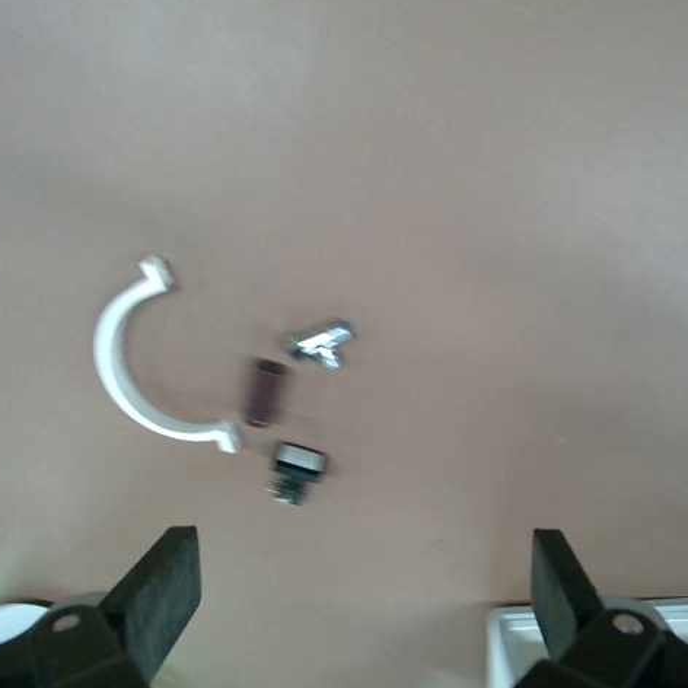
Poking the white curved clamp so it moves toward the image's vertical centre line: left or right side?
left
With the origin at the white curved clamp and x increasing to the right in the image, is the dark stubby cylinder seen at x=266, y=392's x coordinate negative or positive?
positive
